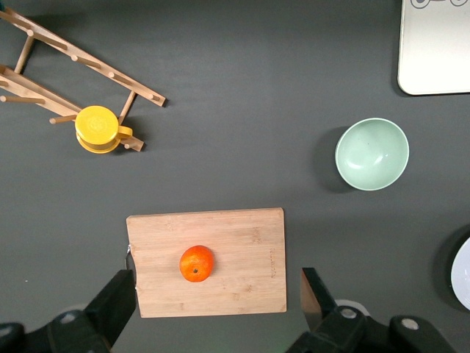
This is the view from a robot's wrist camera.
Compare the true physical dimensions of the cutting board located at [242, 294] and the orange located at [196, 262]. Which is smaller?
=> the orange
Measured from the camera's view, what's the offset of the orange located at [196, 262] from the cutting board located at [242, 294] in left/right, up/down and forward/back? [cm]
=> left by 9.2 centimetres, up by 9.0 centimetres and back by 7.0 centimetres
